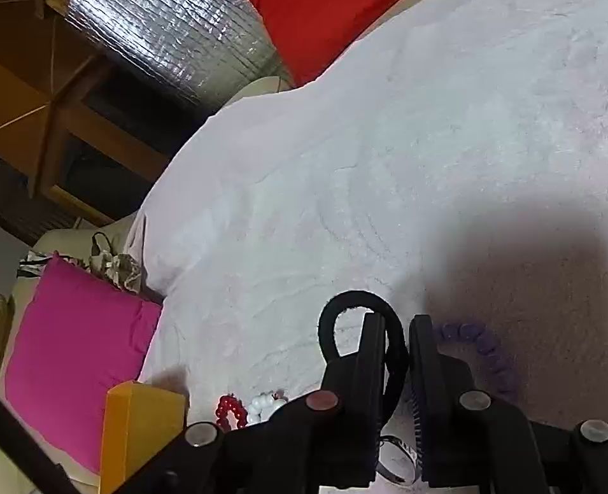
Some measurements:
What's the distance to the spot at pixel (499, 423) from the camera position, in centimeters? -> I'd say 6.2 cm.
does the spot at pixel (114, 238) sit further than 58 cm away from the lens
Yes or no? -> yes
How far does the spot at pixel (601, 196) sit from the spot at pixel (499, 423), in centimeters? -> My estimate is 12.5 cm.
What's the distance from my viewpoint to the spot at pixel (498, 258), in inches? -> 6.4 in.
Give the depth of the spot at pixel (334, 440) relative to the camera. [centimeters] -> The depth is 7.3 cm.
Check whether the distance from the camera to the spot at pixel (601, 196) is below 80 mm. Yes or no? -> no
